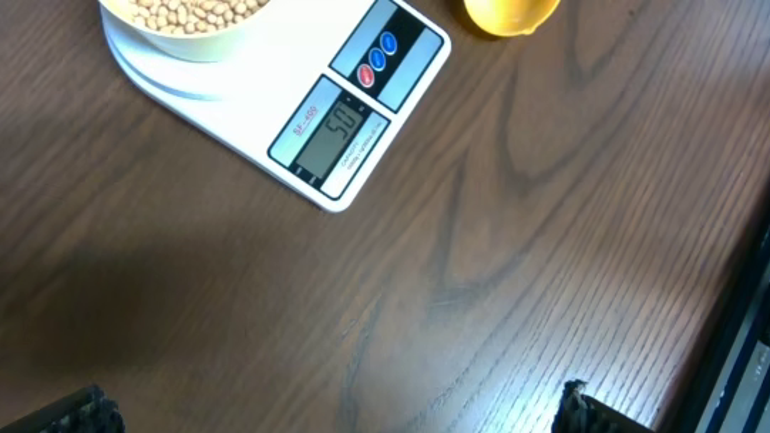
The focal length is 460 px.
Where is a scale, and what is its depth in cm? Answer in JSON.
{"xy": [305, 101], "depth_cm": 30.0}
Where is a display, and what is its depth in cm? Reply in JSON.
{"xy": [340, 126], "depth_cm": 30.2}
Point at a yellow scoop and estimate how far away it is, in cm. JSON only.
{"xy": [521, 22], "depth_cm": 33.1}
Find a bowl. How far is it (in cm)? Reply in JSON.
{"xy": [201, 47], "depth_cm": 26.0}
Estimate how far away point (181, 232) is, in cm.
30.4
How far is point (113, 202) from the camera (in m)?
0.305
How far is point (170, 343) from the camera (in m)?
0.292
